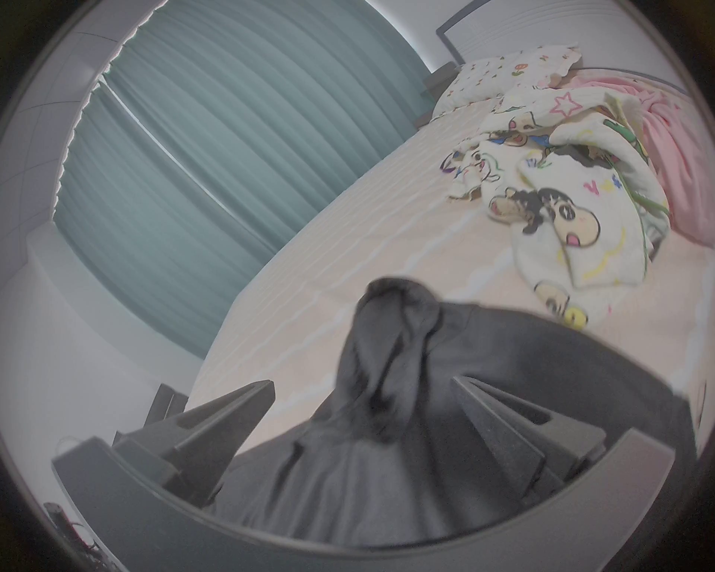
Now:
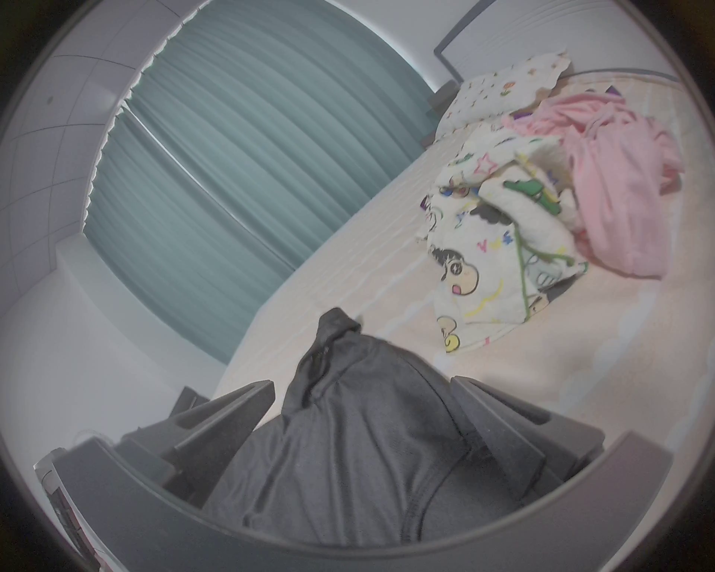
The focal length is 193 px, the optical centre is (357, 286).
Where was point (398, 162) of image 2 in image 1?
[390, 142]
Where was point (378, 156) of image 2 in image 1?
[370, 133]
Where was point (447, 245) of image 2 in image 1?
[543, 185]
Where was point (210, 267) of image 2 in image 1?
[184, 252]
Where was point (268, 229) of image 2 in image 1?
[247, 209]
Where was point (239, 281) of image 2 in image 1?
[215, 267]
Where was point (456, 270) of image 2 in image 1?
[567, 215]
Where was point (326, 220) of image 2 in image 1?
[311, 201]
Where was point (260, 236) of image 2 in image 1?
[239, 216]
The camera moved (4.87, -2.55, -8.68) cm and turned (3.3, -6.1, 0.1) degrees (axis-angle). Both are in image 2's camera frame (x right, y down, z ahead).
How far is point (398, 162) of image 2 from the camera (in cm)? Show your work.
Match in image 1: (390, 142)
Lens distortion: too large to triangulate
Estimated depth ≈ 121.4 cm
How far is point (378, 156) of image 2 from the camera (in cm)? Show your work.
Match in image 1: (370, 133)
Lens distortion: too large to triangulate
Estimated depth ≈ 118.0 cm
